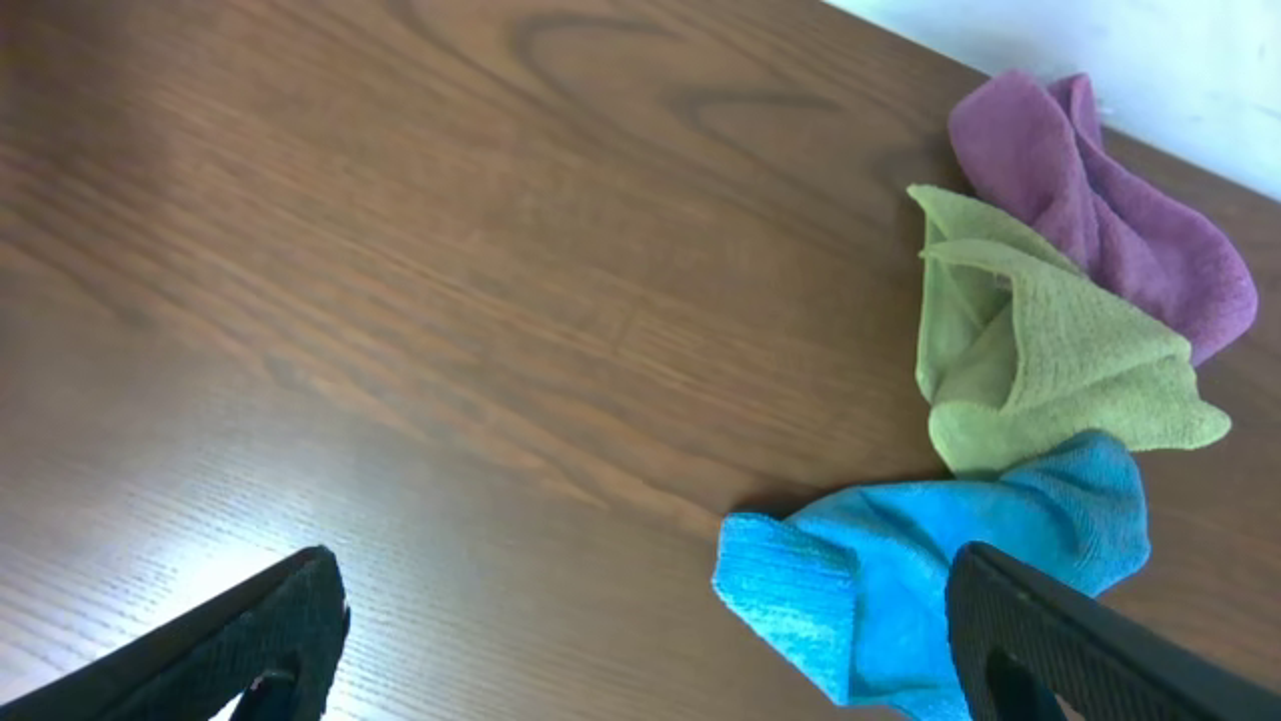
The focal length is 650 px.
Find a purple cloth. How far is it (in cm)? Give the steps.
Pixel: (1145, 243)
Opposite edges: (987, 84), (1219, 349)
Apparent span = √((1219 - 987)² + (349 - 84)²) = 352 px
Physical span ≈ 20.5 cm
Distance = focal length × physical span / apparent span = 650 × 20.5 / 352 = 37.9 cm
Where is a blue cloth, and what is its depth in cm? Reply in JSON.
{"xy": [829, 577], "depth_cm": 32.5}
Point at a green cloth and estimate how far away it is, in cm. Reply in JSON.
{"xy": [1051, 363], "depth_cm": 31.5}
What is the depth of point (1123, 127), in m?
0.43
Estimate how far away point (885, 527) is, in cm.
35.3
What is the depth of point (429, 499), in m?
0.36
